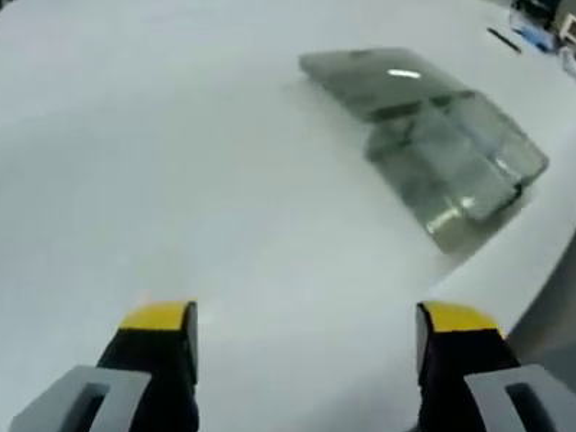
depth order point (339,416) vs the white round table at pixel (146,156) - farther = the white round table at pixel (146,156)
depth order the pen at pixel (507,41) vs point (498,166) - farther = the pen at pixel (507,41)
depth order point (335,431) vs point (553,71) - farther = point (553,71)
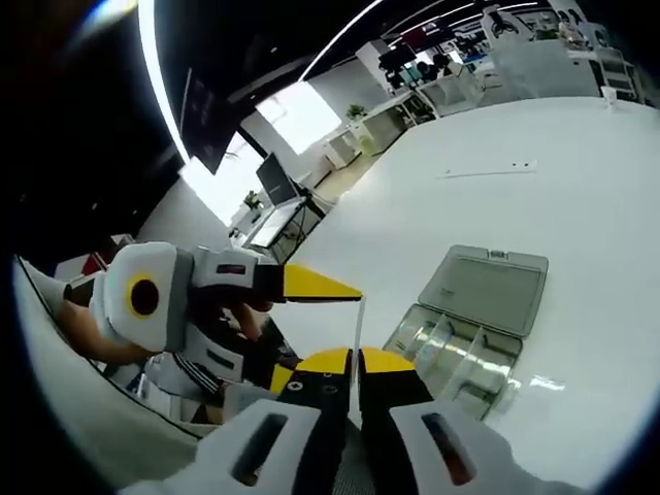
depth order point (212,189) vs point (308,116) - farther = point (308,116)
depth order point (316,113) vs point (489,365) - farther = point (316,113)
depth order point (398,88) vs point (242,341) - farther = point (398,88)
